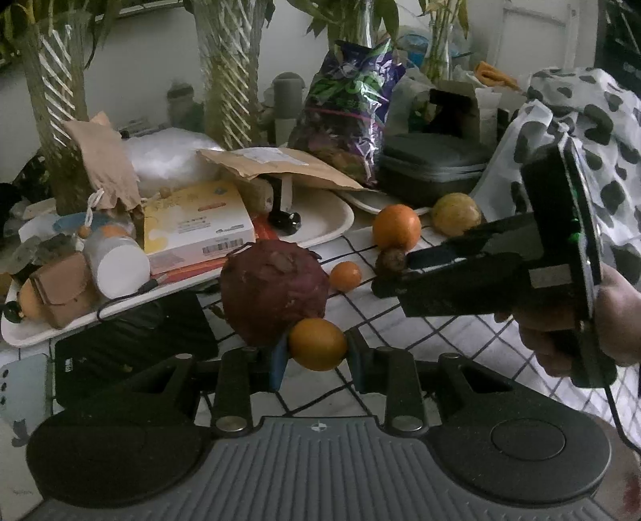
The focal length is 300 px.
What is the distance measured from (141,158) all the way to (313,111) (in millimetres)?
225

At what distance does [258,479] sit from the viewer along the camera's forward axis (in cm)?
4.4

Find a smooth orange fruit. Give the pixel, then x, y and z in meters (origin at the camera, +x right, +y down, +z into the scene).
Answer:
[317, 344], at (0.000, 0.036, 0.136)

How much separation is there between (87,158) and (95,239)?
7.5 cm

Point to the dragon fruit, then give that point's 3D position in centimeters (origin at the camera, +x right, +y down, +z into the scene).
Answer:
(275, 291), at (-2.6, 1.5, 17.8)

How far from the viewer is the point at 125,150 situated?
0.278 m

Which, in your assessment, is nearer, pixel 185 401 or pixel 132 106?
pixel 185 401

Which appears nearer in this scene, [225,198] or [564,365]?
[564,365]

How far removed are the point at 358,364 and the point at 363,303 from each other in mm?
150

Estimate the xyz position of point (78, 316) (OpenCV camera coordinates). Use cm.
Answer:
(-20.7, 4.3, 19.3)

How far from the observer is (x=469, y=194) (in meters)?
0.365

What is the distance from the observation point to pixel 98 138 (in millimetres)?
221

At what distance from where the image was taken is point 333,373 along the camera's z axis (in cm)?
20.3

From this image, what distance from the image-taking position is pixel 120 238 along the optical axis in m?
0.216

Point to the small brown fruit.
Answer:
(391, 261)

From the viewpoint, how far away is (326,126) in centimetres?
35.4

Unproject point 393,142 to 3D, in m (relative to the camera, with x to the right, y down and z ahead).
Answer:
(0.103, -0.170, 0.375)

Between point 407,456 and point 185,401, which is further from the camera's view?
point 185,401

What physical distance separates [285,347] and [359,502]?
0.321 ft

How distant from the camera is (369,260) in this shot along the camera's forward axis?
30.1 centimetres
